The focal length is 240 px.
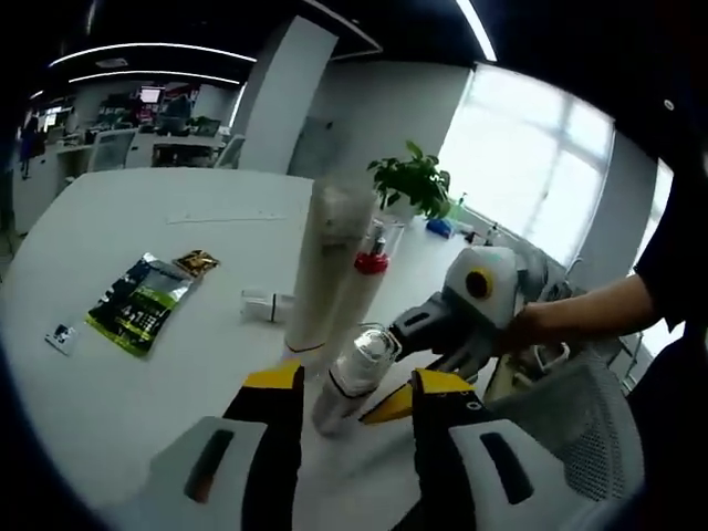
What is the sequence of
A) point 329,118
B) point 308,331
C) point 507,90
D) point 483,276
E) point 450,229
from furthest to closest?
point 329,118
point 507,90
point 450,229
point 308,331
point 483,276

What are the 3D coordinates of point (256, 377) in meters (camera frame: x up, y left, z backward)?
(-0.052, 0.047, -0.091)

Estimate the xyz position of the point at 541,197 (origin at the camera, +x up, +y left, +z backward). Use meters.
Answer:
(0.651, -1.766, -1.672)

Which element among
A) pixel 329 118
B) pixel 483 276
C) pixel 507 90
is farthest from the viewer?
pixel 329 118

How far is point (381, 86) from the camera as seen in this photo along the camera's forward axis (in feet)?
8.201

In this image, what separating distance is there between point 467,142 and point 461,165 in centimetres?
28.3

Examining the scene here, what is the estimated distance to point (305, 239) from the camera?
15.9 cm

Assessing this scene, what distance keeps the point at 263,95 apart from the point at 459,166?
2391 mm

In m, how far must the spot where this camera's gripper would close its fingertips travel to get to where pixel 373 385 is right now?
0.026

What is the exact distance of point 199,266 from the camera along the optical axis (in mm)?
292

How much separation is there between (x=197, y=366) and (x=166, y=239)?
27.6 cm

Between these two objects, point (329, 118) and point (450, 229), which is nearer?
point (450, 229)

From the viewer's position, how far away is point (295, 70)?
80.75 inches

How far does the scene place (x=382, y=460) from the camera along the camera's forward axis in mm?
156

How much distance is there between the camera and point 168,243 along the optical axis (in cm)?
30.7

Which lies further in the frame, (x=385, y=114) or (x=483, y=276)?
(x=385, y=114)

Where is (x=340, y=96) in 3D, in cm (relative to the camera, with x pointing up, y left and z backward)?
(257.4, 27.9, -290.0)

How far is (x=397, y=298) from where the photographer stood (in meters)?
0.429

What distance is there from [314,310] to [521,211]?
2383 millimetres

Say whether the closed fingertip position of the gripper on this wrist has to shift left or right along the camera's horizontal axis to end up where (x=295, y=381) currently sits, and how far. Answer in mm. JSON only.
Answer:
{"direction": "left", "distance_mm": 26}

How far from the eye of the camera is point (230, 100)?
4407 millimetres

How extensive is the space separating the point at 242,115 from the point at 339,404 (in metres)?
3.231

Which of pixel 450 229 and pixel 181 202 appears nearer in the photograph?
pixel 181 202

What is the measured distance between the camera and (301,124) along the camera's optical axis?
261.9 centimetres

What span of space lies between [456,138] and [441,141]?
16.8cm

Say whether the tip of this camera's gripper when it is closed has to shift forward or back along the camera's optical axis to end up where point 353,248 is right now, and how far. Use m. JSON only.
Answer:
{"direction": "forward", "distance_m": 0.055}

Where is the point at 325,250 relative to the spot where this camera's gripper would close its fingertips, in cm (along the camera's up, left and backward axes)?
(6.1, 2.0, -3.8)
